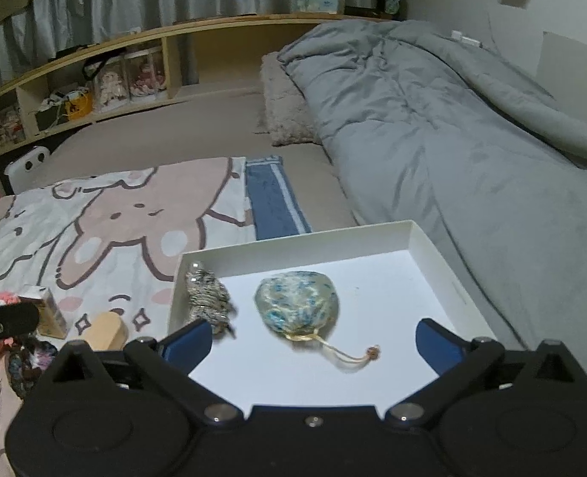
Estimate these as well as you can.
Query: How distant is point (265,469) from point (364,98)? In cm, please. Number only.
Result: 71.2
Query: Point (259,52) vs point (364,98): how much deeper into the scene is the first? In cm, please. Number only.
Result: 56.9
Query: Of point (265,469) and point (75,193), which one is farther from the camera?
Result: point (75,193)
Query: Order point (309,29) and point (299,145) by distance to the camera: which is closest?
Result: point (299,145)
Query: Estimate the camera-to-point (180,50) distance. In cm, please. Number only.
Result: 114.7
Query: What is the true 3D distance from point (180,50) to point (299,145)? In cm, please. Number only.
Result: 84.9
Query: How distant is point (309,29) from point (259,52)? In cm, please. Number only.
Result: 24.3
